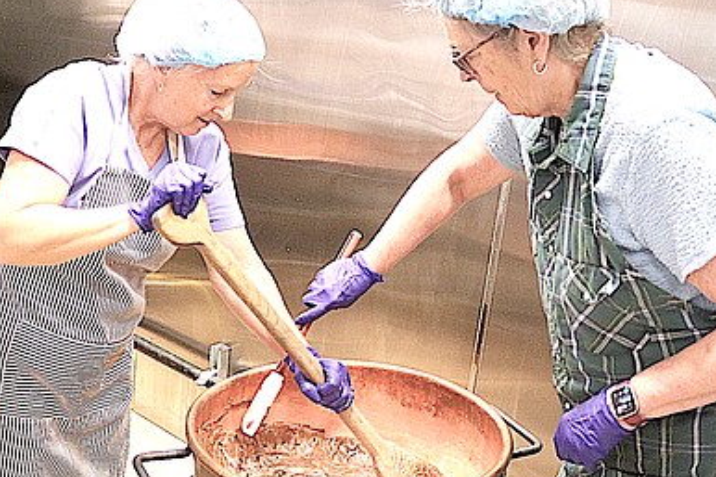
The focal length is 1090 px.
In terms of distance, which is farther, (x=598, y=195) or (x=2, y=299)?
(x=2, y=299)

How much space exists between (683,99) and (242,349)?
6.02 feet

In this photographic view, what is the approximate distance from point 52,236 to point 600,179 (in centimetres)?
73

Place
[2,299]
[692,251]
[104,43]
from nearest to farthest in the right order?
[692,251] < [2,299] < [104,43]

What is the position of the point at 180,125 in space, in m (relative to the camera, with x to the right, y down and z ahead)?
(-0.26, -0.17, 1.62)

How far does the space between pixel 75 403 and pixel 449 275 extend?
0.94m

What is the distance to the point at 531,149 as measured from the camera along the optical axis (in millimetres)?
1475

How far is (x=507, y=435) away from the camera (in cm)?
164

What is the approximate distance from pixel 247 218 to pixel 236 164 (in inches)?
5.8

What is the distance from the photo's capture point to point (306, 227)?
2726mm

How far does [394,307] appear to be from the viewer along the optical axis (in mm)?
2532

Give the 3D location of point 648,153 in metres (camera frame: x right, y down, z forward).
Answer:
(0.34, -0.10, 1.30)

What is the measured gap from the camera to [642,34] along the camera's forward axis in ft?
6.74

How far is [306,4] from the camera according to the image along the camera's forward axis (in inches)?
103

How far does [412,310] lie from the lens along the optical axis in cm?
250

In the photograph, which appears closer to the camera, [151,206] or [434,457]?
[151,206]

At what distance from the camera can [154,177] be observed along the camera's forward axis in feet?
5.47

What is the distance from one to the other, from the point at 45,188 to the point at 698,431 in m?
0.94

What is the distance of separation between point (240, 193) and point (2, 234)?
139cm

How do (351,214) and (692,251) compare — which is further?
(351,214)

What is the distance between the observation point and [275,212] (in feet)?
9.18

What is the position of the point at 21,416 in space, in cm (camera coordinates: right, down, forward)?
(-54, 28, 172)

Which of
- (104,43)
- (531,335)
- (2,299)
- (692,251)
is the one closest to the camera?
(692,251)
